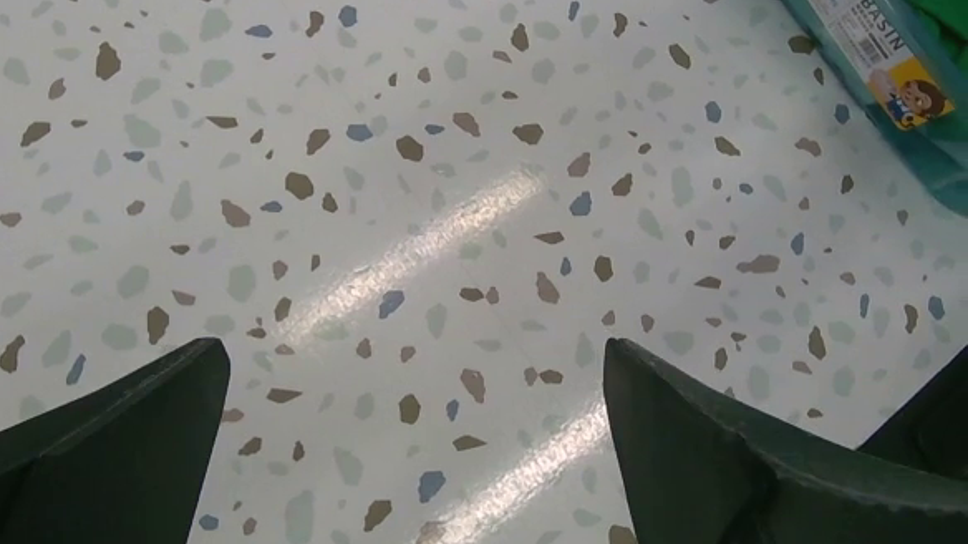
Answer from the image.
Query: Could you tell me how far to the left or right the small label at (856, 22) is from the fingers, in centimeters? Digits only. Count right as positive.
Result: +27.1
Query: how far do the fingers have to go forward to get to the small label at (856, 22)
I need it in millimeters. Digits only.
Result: 295
